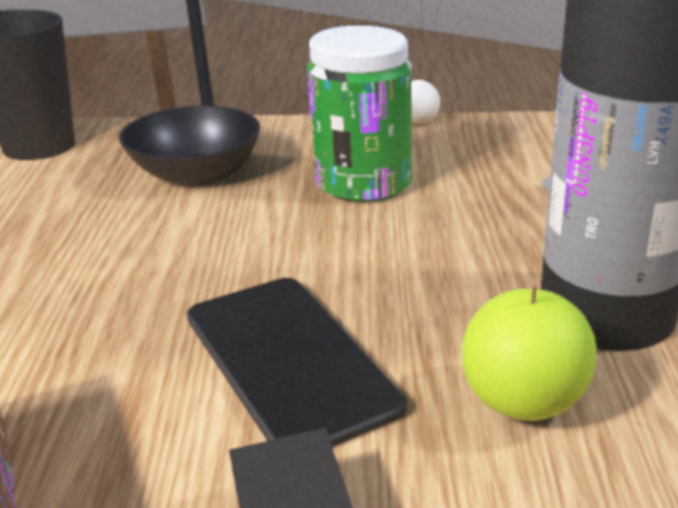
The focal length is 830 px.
**Question:** Can you measure the ball at (424,102) to the cup at (19,79) in cm? Leave out the unit.
**Answer:** 33.3

**Question:** Pick the nearer of the surface at (54,316) and the cup at (19,79).
**Answer:** surface at (54,316)

**Question:** Depth check: which is nearer the camera, the ball at (424,102) or the surface at (168,254)?
**Answer:** surface at (168,254)

**Question:** How far from the surface at (54,316) is the surface at (228,123) in cm? Leave out the unit.
**Answer:** 25.9

**Question:** Camera distance of the surface at (332,132) in cm? Leave out the unit.
**Answer:** 63.0

**Question:** How far from the camera would you say the surface at (669,154) is in cm? Leave out the unit.
**Answer:** 41.3

**Question:** The surface at (219,260) is how far from the camera in cm? Leave out the unit.
**Answer:** 59.3

**Question:** what's the real distance the surface at (332,132) to the surface at (168,254)
Answer in cm. Leave out the unit.
**Answer:** 14.7

